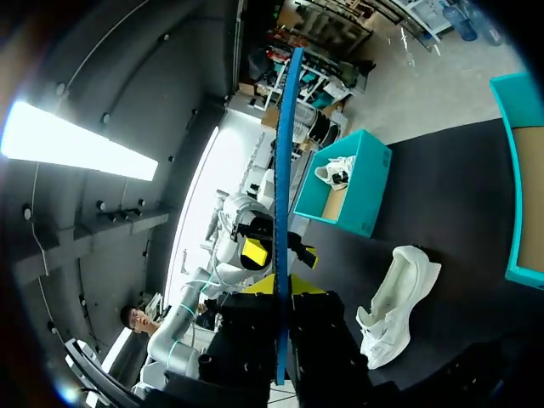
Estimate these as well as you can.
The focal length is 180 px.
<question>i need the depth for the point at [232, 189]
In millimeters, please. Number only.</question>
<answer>4474</answer>
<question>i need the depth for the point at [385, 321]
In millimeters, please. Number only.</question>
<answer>220</answer>
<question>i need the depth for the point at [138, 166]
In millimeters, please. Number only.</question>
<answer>1556</answer>
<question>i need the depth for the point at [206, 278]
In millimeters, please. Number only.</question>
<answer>693</answer>
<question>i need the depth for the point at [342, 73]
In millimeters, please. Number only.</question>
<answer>2238</answer>
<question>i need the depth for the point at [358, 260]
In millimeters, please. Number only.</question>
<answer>501</answer>
